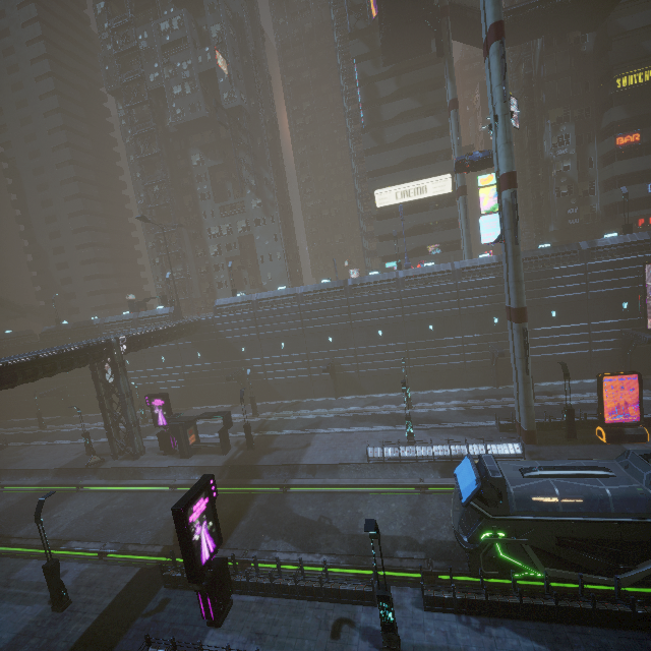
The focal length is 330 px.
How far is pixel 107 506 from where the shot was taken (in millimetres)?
26469

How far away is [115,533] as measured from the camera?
22938 millimetres

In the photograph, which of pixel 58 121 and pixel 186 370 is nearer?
pixel 186 370

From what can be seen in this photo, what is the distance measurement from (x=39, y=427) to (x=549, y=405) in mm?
64387

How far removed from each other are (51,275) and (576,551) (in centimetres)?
8514

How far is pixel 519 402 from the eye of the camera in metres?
24.2

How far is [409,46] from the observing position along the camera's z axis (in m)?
40.2

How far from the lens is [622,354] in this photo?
32.5m

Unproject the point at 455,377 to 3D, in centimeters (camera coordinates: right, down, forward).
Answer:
(1467, 592, 3681)

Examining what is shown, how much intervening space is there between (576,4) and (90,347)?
58.0m

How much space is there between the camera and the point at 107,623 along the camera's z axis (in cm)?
1509

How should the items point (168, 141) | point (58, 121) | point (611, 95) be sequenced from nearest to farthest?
point (611, 95) → point (168, 141) → point (58, 121)

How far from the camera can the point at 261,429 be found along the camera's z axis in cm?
3397

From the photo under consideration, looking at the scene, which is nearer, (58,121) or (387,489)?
(387,489)

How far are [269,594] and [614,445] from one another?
23956 millimetres

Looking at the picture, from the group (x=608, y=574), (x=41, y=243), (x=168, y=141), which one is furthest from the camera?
(x=41, y=243)

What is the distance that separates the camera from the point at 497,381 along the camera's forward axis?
3538 cm

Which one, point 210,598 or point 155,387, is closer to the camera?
point 210,598

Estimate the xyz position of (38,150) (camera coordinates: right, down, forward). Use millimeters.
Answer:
(-54155, -33068, 61344)

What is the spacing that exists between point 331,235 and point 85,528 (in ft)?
217

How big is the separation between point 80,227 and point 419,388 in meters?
67.3

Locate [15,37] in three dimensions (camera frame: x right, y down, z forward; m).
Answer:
(-55.64, -51.80, 58.47)

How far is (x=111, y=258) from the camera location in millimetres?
66062
